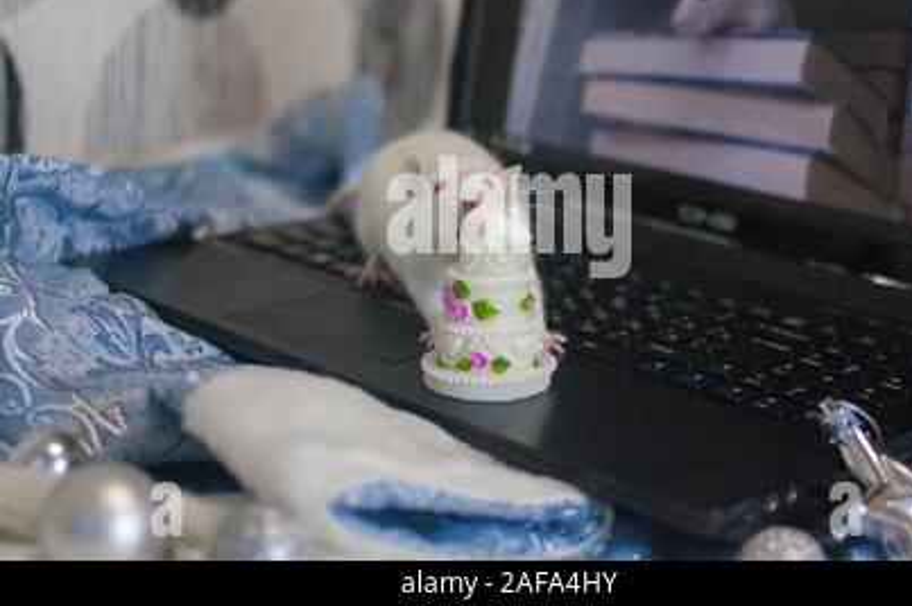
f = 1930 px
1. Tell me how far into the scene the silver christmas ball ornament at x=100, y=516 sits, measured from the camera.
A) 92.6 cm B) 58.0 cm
B
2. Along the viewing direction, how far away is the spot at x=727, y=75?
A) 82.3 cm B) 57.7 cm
A
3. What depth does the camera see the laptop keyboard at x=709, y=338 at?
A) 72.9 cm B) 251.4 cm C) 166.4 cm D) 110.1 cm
A
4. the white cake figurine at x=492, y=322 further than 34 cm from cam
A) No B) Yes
B
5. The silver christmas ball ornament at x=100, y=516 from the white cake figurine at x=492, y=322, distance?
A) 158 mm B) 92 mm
A
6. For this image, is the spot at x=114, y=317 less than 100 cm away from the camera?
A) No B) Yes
B
